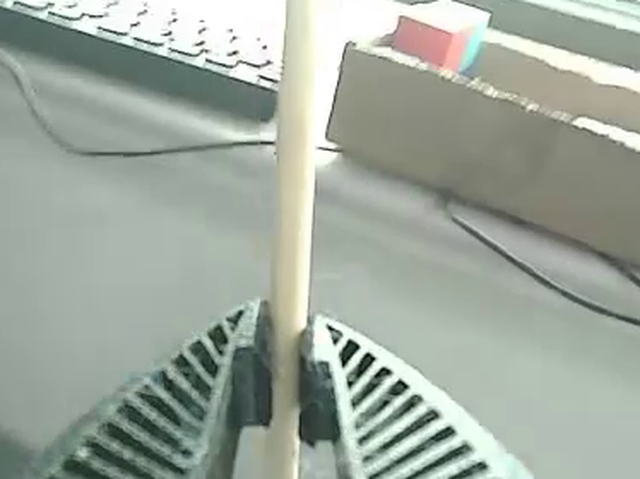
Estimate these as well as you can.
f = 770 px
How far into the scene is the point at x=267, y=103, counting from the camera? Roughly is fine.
15 in
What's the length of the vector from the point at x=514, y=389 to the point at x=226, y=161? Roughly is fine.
7 in
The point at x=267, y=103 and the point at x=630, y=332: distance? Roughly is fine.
8 in
